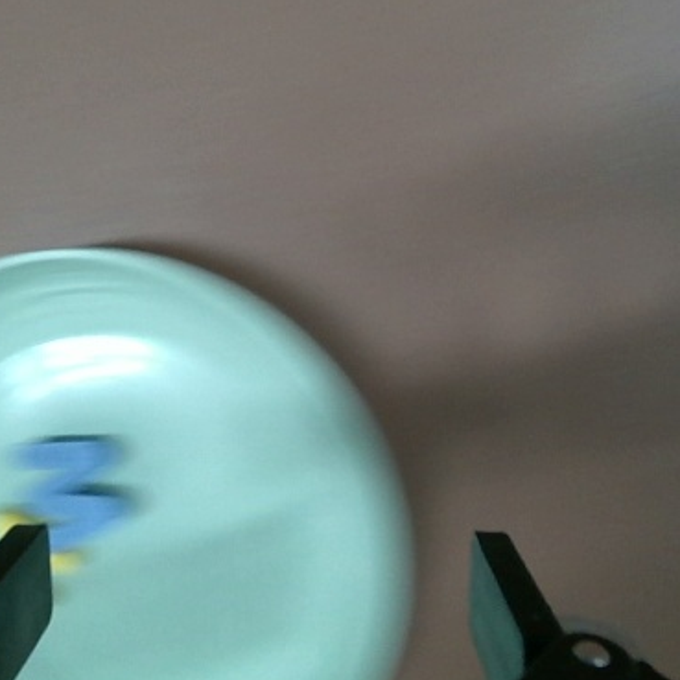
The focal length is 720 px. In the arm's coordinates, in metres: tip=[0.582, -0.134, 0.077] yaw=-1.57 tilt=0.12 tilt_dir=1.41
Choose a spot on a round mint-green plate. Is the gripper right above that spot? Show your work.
Round mint-green plate: pixel (246, 470)
Spot straight below the gripper: (301, 470)
Gap right in the picture ≈ -0.020 m
Gap up in the picture ≈ -0.002 m
Picture right, in the arm's axes = (cos(yaw), sin(yaw)) = (cos(-1.57), sin(-1.57)) = (0.001, -1.000)
Picture up, in the arm's axes = (-sin(yaw), cos(yaw)) = (1.000, 0.001)
Move = gap right × picture right + gap up × picture up = -0.020 × (0.001, -1.000) + (-0.002) × (1.000, 0.001) = (-0.002, 0.020) m
New position = tip + move = (0.582, -0.134) + (-0.002, 0.020) = (0.580, -0.114) m
Length of the move = √((-0.002)² + 0.020²) = 0.02010 m
Lined up (within 0.02 m)? 0.02010 ≥ 0.02, so no
